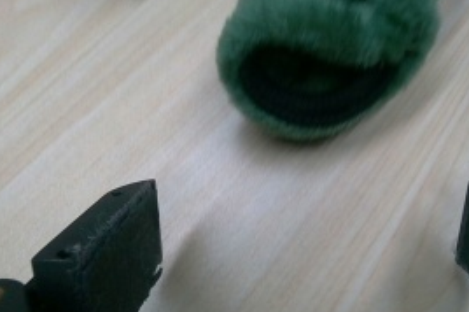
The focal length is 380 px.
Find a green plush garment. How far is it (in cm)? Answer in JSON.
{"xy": [329, 32], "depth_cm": 9.7}
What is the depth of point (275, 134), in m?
0.12
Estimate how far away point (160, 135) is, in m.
0.13
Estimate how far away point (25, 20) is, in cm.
14.9
